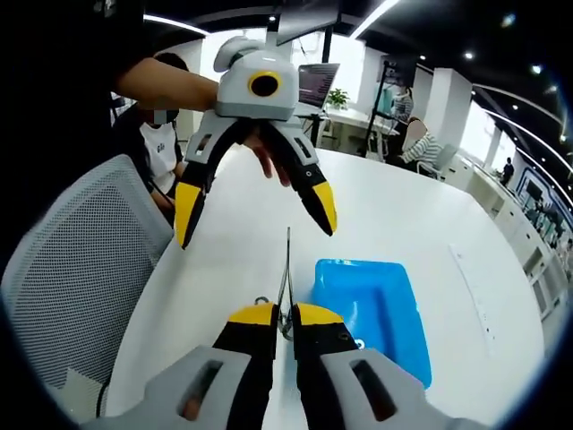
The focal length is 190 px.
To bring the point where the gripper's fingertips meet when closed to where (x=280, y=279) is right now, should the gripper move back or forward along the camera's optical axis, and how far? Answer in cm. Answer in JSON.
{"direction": "forward", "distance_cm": 11.6}

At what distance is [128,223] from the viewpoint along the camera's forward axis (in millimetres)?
204

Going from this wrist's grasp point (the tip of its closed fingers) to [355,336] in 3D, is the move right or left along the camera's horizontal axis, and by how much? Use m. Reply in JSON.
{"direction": "right", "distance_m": 0.076}

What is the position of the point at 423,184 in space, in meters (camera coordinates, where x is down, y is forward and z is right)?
(-0.132, 0.589, 0.522)

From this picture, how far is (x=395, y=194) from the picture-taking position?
18.80 inches

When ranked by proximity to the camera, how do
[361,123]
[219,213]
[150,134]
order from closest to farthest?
1. [219,213]
2. [150,134]
3. [361,123]

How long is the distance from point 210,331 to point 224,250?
0.12m

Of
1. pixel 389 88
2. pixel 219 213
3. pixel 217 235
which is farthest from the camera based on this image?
pixel 389 88

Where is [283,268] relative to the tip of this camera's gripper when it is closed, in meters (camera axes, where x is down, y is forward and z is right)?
(0.006, 0.130, -0.010)

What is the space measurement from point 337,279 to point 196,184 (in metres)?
0.19

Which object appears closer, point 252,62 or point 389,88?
point 252,62

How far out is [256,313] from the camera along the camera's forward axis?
0.292ft

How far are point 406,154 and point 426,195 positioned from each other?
1.53 m

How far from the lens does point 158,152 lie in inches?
23.10

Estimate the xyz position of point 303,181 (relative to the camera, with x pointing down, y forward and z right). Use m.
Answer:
(-0.035, 0.173, 0.014)

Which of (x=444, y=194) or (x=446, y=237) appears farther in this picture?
(x=444, y=194)

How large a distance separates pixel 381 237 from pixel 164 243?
388 mm

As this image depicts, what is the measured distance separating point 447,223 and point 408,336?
1.404 ft

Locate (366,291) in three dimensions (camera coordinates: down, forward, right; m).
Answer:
(0.100, 0.231, 0.108)

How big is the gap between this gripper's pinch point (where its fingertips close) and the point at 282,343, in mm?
90

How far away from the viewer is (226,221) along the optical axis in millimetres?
314

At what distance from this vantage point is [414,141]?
1689 millimetres

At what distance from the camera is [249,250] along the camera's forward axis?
0.897 feet

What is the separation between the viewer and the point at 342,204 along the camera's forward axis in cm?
39.8

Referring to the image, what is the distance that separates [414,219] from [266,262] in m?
0.37

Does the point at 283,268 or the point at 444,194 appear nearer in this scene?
the point at 283,268

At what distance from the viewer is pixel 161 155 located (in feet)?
1.99
